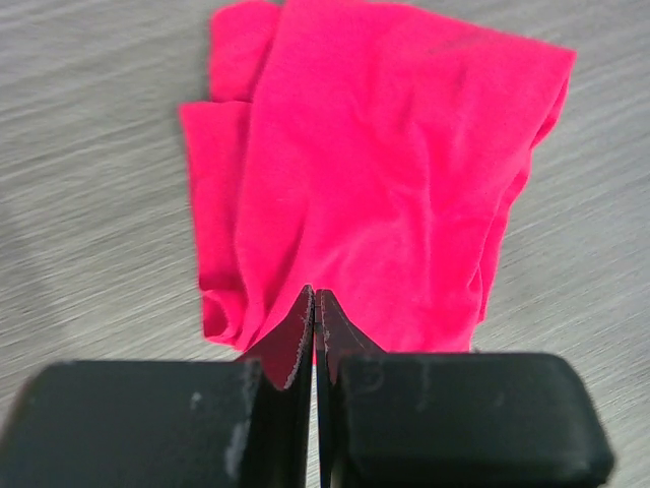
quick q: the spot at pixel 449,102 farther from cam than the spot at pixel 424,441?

yes

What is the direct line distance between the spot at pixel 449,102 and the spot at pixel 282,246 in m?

0.12 m

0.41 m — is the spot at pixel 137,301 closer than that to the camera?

yes

